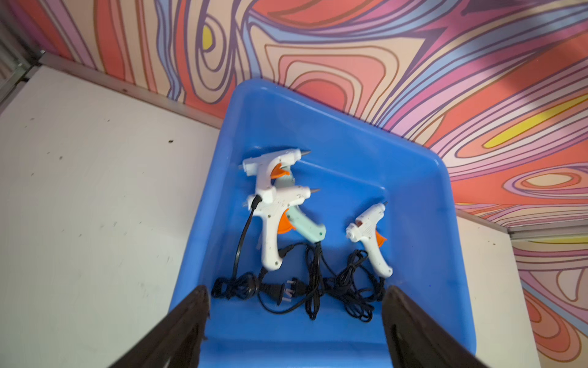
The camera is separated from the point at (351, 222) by 41.7 cm.
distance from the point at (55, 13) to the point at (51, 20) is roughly 1.9 cm
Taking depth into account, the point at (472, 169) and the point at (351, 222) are 27.7 cm apart.
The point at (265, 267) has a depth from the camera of 29.6 cm.
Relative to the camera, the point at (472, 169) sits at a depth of 43.0 cm.
